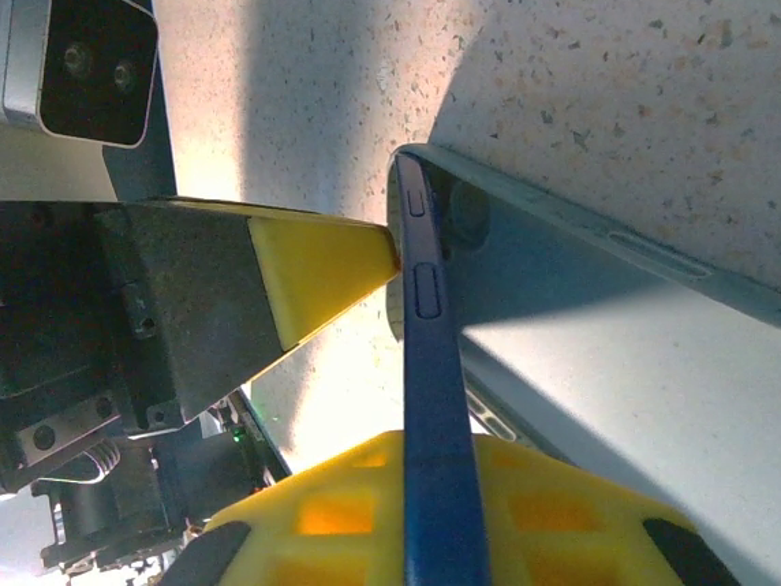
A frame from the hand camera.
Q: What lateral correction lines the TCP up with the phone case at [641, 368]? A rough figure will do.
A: Right by 4 cm.
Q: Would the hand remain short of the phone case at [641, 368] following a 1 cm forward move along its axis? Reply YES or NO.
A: YES.
